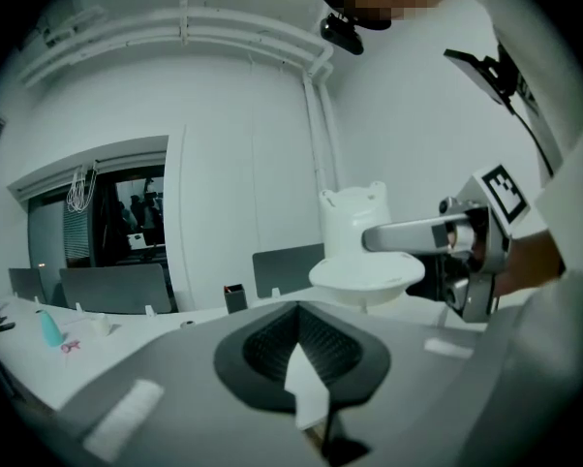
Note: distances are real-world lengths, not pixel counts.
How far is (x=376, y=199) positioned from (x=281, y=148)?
1045mm

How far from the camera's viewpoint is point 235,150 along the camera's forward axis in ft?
2.757

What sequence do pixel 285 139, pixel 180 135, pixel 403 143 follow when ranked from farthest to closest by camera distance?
pixel 285 139, pixel 403 143, pixel 180 135

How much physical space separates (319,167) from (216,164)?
743mm

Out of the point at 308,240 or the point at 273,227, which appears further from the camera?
the point at 308,240

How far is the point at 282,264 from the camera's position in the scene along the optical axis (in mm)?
726

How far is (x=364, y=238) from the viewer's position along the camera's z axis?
137mm

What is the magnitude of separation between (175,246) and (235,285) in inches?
16.32

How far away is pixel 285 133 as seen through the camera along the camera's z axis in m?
1.007

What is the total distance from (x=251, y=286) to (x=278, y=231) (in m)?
0.404

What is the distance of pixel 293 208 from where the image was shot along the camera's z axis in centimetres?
103.8

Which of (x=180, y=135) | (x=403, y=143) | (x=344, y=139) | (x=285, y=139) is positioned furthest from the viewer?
(x=344, y=139)

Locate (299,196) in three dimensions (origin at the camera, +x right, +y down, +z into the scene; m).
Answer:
(0.062, -0.278, 1.063)

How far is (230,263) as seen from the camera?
0.835m

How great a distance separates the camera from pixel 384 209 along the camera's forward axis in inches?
5.81

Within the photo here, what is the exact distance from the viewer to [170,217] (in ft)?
2.189

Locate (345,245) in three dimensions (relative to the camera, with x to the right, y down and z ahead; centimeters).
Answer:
(5.6, 1.3, 14.7)

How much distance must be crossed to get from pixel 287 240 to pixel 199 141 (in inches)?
34.43

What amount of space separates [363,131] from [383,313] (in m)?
1.275

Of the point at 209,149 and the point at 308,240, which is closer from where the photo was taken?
the point at 209,149

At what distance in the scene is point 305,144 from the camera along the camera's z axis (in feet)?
3.585

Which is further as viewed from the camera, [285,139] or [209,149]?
[285,139]

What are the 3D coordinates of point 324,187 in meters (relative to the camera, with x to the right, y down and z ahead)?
(0.255, -0.350, 1.065)
